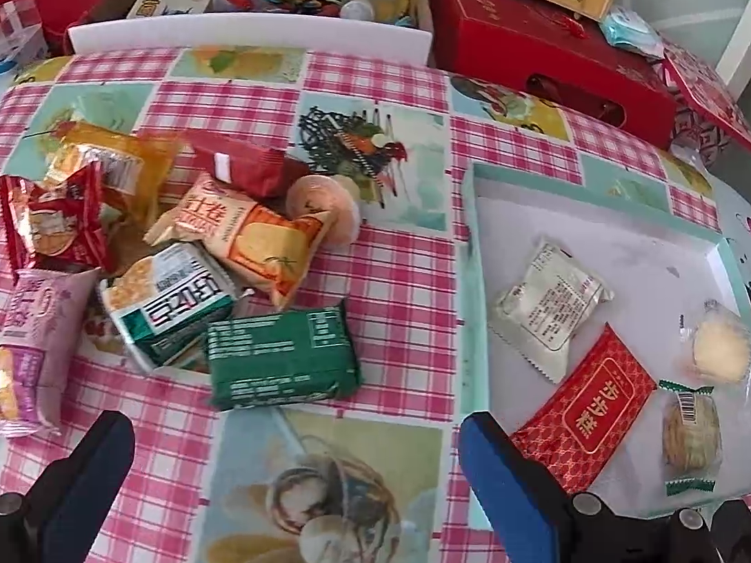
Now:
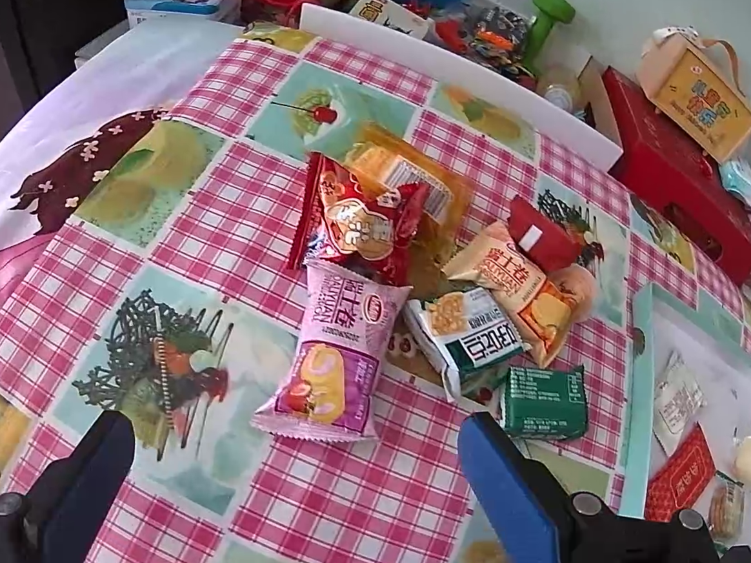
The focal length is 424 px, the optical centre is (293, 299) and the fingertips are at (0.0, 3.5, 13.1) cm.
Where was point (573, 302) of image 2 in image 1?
[311, 222]
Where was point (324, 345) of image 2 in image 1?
[3, 347]
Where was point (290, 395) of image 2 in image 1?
out of view
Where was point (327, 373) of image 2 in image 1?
[2, 373]
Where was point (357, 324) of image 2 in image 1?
[28, 321]
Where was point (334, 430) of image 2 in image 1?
[25, 425]
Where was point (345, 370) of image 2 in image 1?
[13, 367]
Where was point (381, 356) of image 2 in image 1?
[54, 346]
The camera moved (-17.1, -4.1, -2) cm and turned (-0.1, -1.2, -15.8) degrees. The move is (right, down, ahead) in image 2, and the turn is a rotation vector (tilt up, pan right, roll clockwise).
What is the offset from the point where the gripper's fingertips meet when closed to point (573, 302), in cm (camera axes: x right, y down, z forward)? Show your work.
Same point in image 1: (311, 222)
Lens distortion: too large to triangulate
Depth by eye ≈ 24.9 cm
Right of the camera ≈ 19.5 cm
Down from the camera ≈ 0.2 cm
Offset = (right, down, depth) - fingertips = (19.5, 0.2, 24.9) - (0.0, 3.5, 13.1) = (19.5, -3.3, 11.8) cm
Between the fingers? no
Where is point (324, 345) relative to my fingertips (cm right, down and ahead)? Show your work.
Same point in image 1: (3, 347)
Lens distortion: too large to triangulate
Depth by eye ≈ 21.4 cm
Right of the camera = (x - centre x) * depth / focal length = (324 - 293) * 21.4 / 424 = 1.6 cm
Down from the camera = (y - centre y) * depth / focal length = (345 - 299) * 21.4 / 424 = 2.3 cm
Offset = (right, down, depth) - fingertips = (1.6, 2.3, 21.4) - (0.0, 3.5, 13.1) = (1.6, -1.2, 8.3) cm
Between the fingers? no
